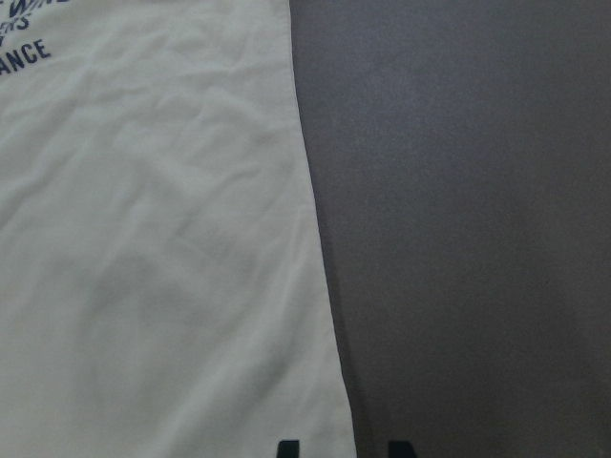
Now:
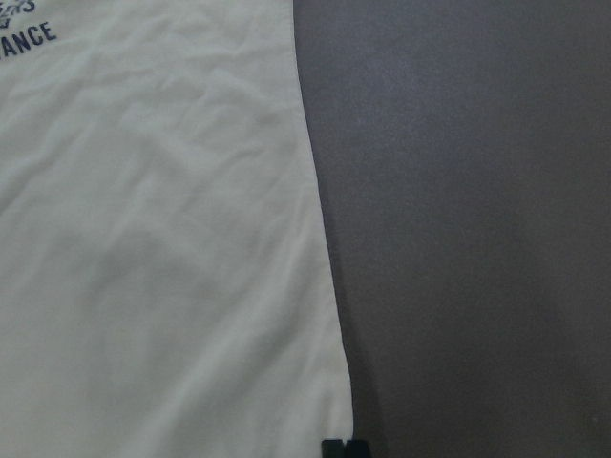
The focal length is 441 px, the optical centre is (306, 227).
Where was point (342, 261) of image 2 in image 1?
[340, 287]
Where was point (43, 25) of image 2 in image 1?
[37, 42]
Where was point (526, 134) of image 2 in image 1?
[530, 153]
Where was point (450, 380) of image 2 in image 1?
[451, 411]
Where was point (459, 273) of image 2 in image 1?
[461, 299]
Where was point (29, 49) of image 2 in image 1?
[23, 67]
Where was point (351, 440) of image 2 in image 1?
out of view
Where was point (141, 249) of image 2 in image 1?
[135, 274]
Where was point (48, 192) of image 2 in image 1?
[40, 215]
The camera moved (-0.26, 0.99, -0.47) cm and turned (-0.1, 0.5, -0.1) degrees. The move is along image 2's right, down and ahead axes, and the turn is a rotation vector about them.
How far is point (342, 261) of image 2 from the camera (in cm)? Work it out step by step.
Same point in image 1: (340, 287)
Lens distortion: small
With the camera's turn undone = (340, 287) rotated by (0.1, -0.5, 0.1) degrees = (336, 286)
Shift in y = 286 - 261 = 25 px
Pixels from centre = 286 - 227 = 59 px
Depth = (focal length · move down - pixels from centre · move ahead) / shift = (441 · 0.99 - 59 · (-0.47)) / 25 = (436.59 - (-27.73)) / 25 = 464.32 / 25 = 18.6 cm
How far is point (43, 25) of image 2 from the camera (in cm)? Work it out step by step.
Same point in image 1: (37, 42)
Lens distortion: small
With the camera's turn undone = (37, 42) rotated by (0.1, -0.5, 0.1) degrees = (32, 40)
Shift in y = 40 - 25 = 15 px
Pixels from centre = 40 - 227 = -187 px
Depth = (focal length · move down - pixels from centre · move ahead) / shift = (441 · 0.99 - (-187) · (-0.47)) / 15 = (436.59 - 87.89) / 15 = 348.7 / 15 = 23.2 cm
